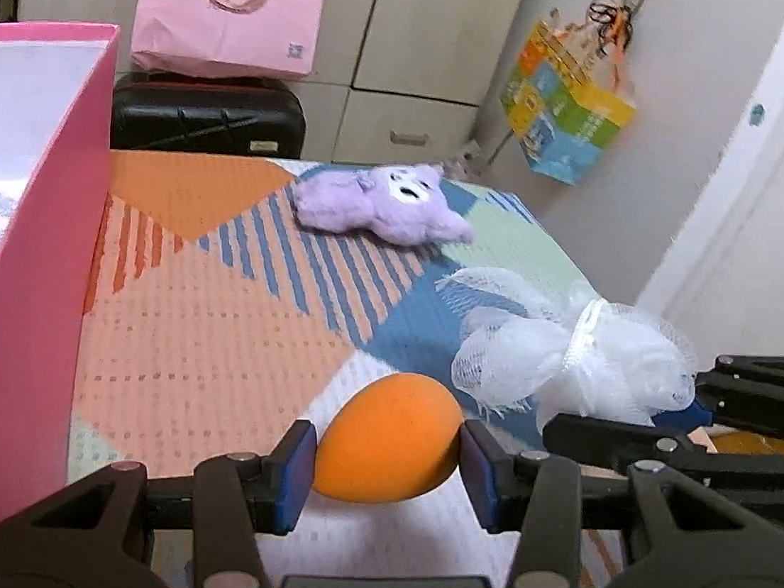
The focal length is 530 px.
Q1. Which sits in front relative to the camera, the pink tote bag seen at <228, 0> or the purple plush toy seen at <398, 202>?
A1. The purple plush toy.

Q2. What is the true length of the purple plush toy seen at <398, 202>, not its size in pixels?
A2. 95 mm.

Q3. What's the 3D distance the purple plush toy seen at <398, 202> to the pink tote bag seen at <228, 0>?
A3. 660 mm.

